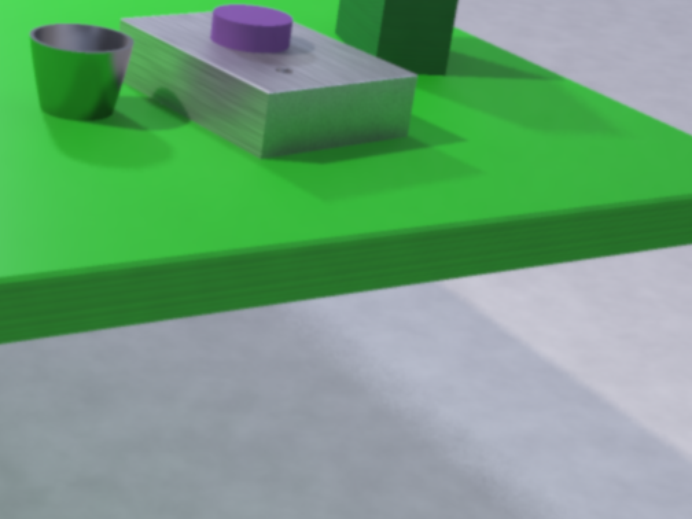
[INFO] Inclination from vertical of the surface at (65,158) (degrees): 90°
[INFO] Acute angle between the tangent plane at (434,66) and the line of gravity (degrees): 0°
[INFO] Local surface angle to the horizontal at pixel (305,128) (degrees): 90°
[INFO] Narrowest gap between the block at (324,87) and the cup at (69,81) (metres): 0.02 m
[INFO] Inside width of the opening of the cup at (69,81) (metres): 0.05 m
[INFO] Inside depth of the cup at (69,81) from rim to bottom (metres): 0.04 m
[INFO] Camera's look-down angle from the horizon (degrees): 23°
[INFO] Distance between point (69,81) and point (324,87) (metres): 0.13 m
